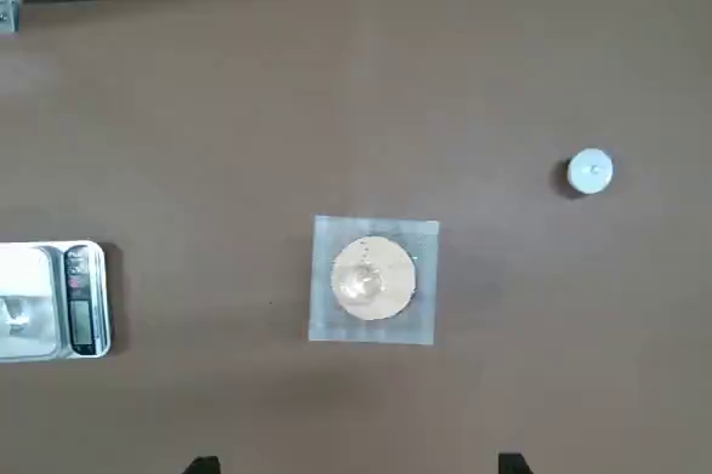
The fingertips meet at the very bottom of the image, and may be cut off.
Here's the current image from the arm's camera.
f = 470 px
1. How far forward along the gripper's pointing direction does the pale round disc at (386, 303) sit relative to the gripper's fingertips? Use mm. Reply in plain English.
Measured along the approach axis, the fingertips are short of the pale round disc at (386, 303) by 313 mm.
